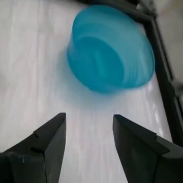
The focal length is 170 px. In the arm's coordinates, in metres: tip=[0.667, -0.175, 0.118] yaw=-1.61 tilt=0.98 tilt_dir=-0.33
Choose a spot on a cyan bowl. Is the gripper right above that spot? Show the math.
Cyan bowl: pixel (110, 49)
Where the gripper would land: (48, 150)
Error right in the picture ~ 0.086 m
Error up in the picture ~ 0.170 m
Picture right, in the arm's axes = (cos(yaw), sin(yaw)) = (cos(-1.61), sin(-1.61)) = (-0.039, -0.999)
Picture up, in the arm's axes = (-sin(yaw), cos(yaw)) = (0.999, -0.039)
Move = error right * picture right + error up * picture up = 0.086 * (-0.039, -0.999) + 0.170 * (0.999, -0.039) = (0.166, -0.093) m
New position = tip + move = (0.667, -0.175) + (0.166, -0.093) = (0.833, -0.268) m
Distance to move = sqrt(0.166**2 + (-0.093)**2) = 0.190 m
Lined up (within 0.02 m)? 0.190 >= 0.02, so no
